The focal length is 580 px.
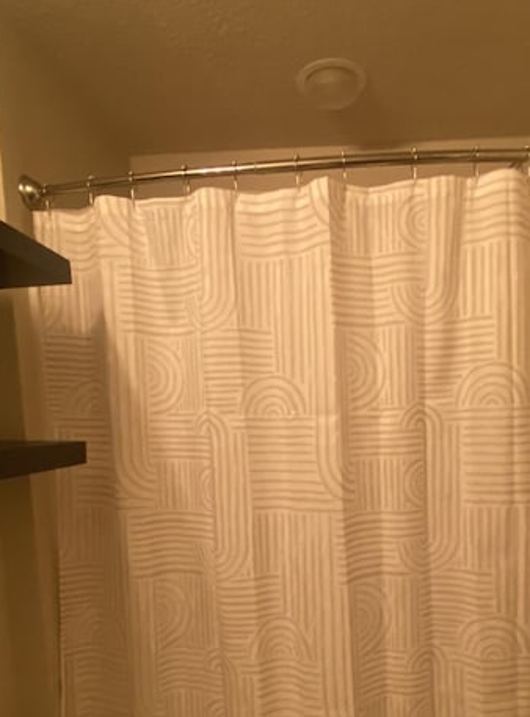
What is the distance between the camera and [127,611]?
128cm

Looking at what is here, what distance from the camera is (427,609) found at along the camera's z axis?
120 centimetres

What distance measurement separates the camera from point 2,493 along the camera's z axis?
131 centimetres

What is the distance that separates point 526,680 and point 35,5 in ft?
6.03

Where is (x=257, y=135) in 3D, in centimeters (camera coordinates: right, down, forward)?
(-1, -71, 211)

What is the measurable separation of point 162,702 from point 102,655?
0.59ft

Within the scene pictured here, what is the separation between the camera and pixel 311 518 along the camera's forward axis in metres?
1.21

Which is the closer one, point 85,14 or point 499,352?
point 499,352

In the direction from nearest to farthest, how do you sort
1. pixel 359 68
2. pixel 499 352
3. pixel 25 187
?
1. pixel 499 352
2. pixel 25 187
3. pixel 359 68

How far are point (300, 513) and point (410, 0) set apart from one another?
1.16 m

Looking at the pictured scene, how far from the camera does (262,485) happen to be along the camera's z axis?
4.09ft

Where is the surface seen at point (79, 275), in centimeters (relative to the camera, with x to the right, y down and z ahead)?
(-41, -17, 140)

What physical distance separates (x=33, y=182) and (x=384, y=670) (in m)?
1.35

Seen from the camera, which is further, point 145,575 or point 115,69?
point 115,69

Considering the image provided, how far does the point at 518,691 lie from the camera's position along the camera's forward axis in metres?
1.12

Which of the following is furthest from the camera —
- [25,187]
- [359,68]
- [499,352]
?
[359,68]

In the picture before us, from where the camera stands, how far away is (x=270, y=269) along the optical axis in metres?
1.31

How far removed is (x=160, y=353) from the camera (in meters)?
1.33

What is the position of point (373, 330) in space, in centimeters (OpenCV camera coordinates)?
(24, -5, 128)

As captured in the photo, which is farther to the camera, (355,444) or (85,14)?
(85,14)

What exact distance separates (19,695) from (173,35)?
160 centimetres

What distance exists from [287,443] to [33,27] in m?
1.13

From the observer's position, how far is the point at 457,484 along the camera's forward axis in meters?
1.21
